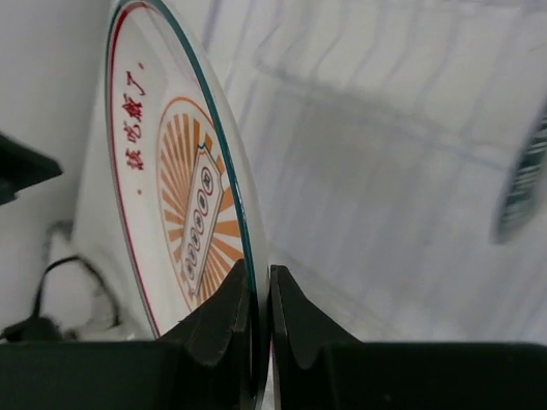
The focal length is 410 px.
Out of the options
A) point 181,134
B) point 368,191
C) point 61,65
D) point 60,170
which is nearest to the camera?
point 181,134

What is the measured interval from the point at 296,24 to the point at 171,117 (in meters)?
0.279

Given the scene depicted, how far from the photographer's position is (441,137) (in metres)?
0.325

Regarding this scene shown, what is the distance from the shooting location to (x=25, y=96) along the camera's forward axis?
0.721 meters

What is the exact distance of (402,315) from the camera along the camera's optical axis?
1.132ft

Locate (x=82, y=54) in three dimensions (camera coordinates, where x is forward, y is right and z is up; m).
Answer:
(0.757, -0.358, 0.282)

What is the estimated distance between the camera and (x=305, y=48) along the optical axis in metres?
0.411

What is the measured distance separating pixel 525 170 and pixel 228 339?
0.934 ft

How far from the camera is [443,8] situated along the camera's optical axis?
0.323 metres

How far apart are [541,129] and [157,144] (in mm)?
255

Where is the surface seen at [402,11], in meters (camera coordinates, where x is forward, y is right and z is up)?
(0.346, 0.109, 0.163)

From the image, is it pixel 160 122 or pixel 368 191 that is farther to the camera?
pixel 368 191

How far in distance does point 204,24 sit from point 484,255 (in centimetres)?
41.2

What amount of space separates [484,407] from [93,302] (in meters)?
0.739

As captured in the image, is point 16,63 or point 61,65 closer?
point 16,63

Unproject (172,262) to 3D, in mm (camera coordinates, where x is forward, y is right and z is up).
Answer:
(227, -57, -32)

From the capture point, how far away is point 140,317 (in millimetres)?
612

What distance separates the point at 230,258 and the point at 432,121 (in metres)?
0.241

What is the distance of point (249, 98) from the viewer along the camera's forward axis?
1.514ft

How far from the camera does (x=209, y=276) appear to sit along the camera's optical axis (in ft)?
0.596

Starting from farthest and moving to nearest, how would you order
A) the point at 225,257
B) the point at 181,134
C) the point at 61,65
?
the point at 61,65 > the point at 181,134 > the point at 225,257

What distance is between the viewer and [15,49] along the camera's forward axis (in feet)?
2.237
